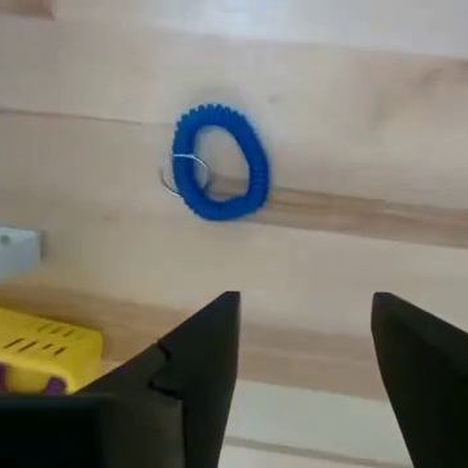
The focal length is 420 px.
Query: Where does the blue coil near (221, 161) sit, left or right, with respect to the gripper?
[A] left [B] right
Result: A
